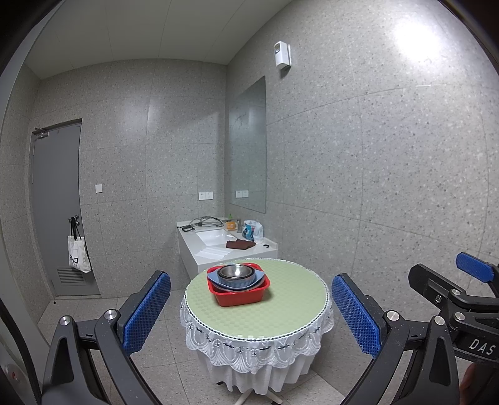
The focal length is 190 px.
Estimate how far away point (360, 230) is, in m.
0.776
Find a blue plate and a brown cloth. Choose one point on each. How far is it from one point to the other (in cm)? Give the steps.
Blue plate: pixel (214, 276), depth ≈ 68.1 cm
Brown cloth: pixel (239, 244), depth ≈ 151.4 cm
Difference in the image plane ≈ 5.8 cm
Depth difference = 151.4 − 68.1 = 83.3 cm
Distance = √(difference in the image plane² + depth difference²) = √(5.8² + 83.3²) = 83.5 cm
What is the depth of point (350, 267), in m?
0.839
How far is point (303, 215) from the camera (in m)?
1.138
